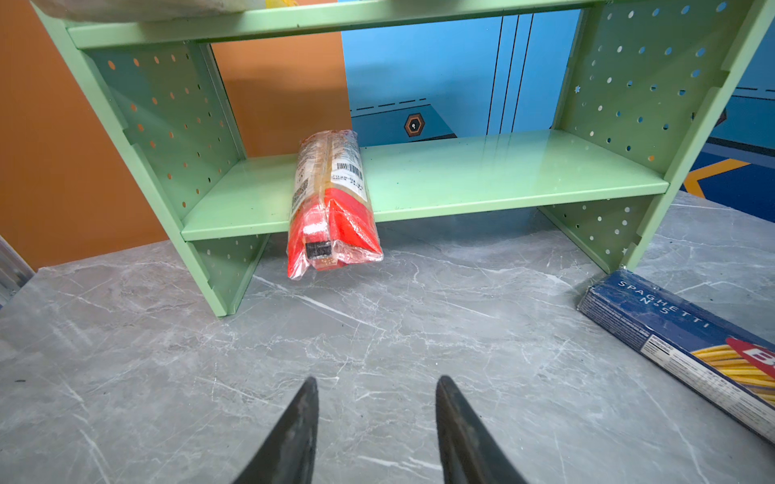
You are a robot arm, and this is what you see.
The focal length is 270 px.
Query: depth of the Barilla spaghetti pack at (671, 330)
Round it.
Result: Approx. 24 cm
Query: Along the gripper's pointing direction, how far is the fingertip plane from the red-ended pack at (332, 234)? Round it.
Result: Approx. 11 cm
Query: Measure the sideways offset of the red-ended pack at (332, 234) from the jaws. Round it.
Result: Left 3 cm
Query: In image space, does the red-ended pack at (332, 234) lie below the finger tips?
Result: No
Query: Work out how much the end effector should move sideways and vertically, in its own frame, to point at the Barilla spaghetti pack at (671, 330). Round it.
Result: Right 27 cm, then down 9 cm
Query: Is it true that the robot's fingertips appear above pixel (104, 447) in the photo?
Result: Yes
